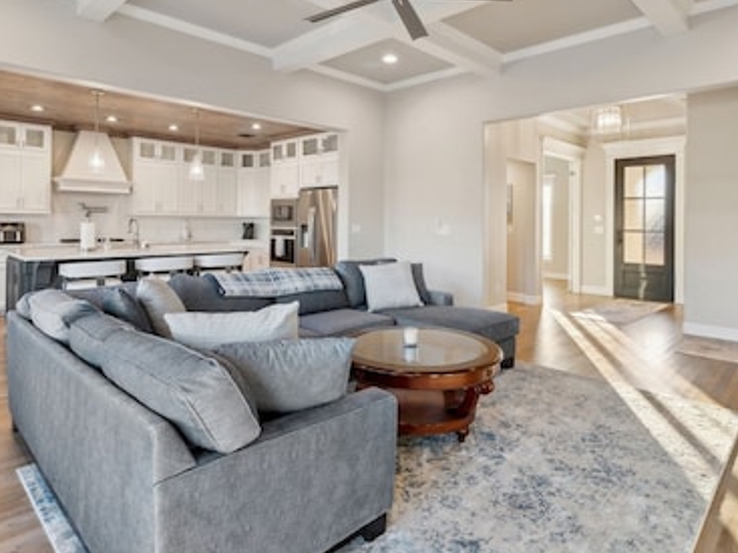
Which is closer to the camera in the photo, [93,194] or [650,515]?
[650,515]

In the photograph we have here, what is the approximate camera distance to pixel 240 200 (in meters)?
9.22

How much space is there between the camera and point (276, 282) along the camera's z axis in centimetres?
407

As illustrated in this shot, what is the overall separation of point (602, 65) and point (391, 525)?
4375mm

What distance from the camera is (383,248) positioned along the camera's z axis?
21.7ft

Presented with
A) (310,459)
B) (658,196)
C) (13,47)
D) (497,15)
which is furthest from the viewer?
(658,196)

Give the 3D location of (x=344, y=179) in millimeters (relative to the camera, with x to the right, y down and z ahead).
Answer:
(-293, -1238, 6129)

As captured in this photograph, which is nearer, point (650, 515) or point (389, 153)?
point (650, 515)

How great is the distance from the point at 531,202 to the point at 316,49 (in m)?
4.32

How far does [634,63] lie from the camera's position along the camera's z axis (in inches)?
169

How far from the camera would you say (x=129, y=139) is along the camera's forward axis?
784 cm

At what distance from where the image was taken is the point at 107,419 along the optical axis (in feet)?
5.38

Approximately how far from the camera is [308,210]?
7.33 meters

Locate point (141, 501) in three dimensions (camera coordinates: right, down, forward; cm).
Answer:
(-63, 61, 146)

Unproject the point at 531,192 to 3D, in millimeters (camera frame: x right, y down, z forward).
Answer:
(2521, -1337, 7512)

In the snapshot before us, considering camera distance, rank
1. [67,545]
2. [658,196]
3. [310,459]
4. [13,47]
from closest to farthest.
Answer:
1. [310,459]
2. [67,545]
3. [13,47]
4. [658,196]

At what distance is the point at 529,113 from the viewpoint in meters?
5.12

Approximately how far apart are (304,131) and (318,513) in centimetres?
649

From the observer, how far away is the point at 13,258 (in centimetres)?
541

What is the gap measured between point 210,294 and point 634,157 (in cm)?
690

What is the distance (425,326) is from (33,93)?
4906mm

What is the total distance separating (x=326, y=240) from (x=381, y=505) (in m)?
5.19

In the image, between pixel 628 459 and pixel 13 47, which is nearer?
pixel 628 459
